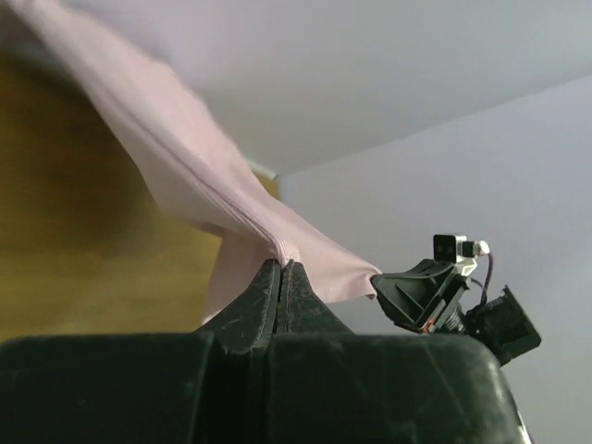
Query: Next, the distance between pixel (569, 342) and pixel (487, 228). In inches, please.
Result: 10.6 inches
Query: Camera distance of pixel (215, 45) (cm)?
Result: 50.1 centimetres
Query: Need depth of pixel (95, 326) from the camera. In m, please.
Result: 0.426 metres
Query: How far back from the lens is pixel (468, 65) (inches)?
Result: 24.6 inches
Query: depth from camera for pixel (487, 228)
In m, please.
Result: 0.793 metres
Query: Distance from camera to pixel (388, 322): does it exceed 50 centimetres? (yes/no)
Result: yes
